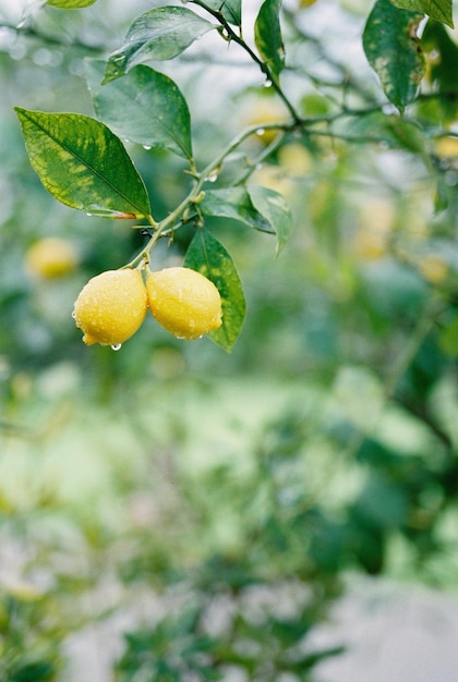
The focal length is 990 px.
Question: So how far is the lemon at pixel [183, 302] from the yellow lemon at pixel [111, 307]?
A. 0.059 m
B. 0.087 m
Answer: A

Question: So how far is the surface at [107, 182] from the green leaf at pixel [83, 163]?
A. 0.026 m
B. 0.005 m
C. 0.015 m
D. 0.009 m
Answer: A

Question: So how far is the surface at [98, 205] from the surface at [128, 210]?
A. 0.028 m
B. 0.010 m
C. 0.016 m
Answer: A

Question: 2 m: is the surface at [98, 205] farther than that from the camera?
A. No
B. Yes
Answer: A

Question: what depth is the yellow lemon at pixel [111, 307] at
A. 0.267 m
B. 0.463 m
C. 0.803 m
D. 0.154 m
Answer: C

